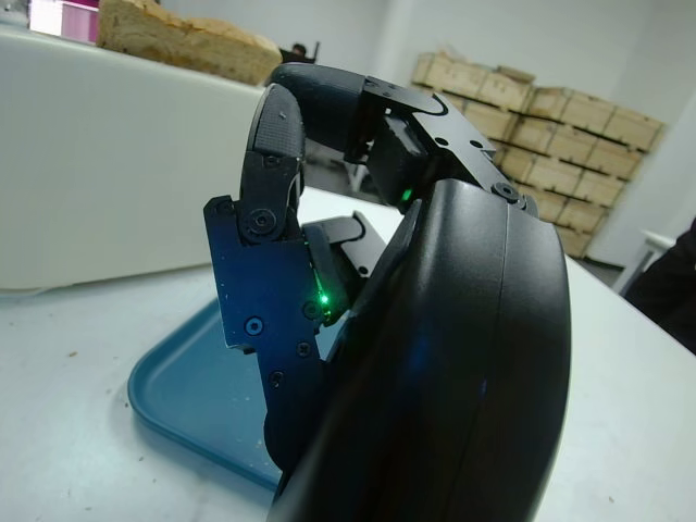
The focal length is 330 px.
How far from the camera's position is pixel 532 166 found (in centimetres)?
288.2

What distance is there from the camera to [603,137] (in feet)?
8.99

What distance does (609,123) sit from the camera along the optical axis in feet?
8.69

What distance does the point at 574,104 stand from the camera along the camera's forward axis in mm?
2569

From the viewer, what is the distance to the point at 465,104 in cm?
291.7

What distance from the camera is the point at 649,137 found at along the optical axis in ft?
8.90

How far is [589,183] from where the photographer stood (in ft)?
9.85

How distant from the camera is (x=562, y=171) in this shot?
2.92 metres

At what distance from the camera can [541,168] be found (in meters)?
2.90
